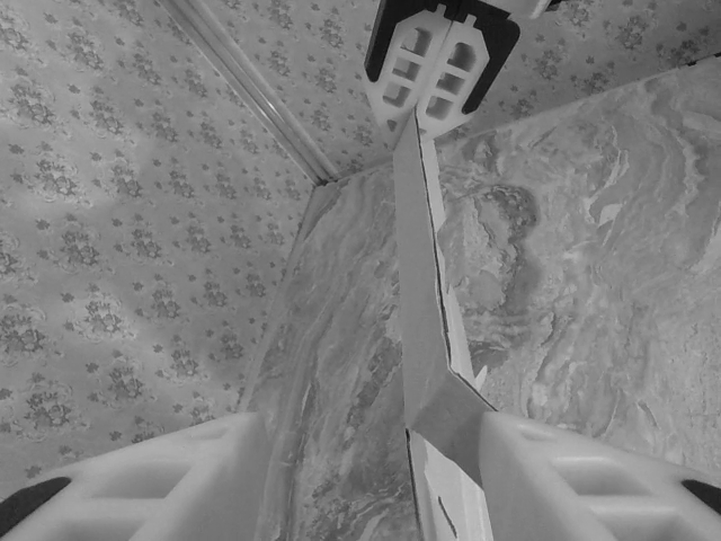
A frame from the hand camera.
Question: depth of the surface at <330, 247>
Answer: Around 76.9 cm

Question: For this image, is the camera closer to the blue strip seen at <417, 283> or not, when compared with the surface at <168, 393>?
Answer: Yes

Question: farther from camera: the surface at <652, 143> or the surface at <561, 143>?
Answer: The surface at <561, 143>

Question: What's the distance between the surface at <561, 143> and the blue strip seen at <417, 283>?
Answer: Around 59.0 cm

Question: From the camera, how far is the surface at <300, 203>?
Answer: Around 90.4 cm

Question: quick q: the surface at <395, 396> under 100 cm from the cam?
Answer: Yes

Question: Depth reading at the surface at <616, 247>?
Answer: Around 48.7 cm

